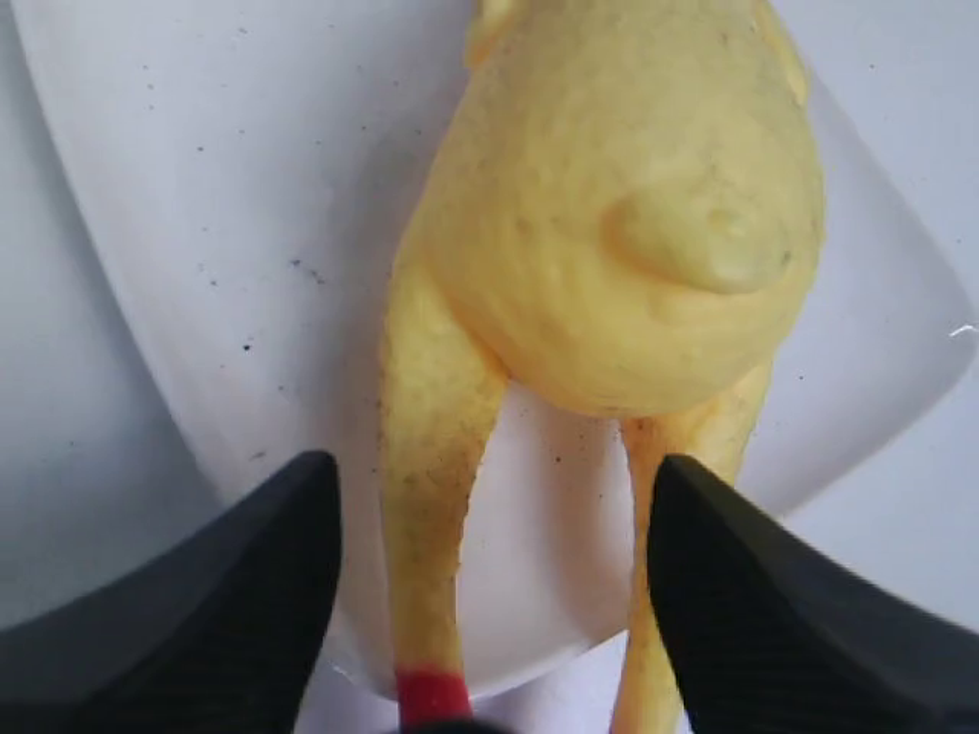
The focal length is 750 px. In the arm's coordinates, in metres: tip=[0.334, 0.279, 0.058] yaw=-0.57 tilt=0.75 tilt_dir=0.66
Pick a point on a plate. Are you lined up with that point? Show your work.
Plate: pixel (185, 230)
Going straight down, the gripper lands at: (461, 553)
Offset right in the image ≈ -0.058 m
Offset up in the image ≈ 0.076 m
Image right, in the arm's axes = (cos(yaw), sin(yaw)) = (cos(-0.57), sin(-0.57)) = (0.842, -0.540)
Image up, in the arm's axes = (-sin(yaw), cos(yaw)) = (0.540, 0.842)
Move = offset right * image right + offset up * image up = -0.058 * (0.842, -0.540) + 0.076 * (0.540, 0.842) = (-0.008, 0.095) m
Target = tip + move = (0.334, 0.279) + (-0.008, 0.095) = (0.326, 0.374) m
Length of the move = sqrt((-0.008)^2 + 0.095^2) = 0.095 m
Lined up (within 0.02 m)? 0.095 >= 0.02, so no
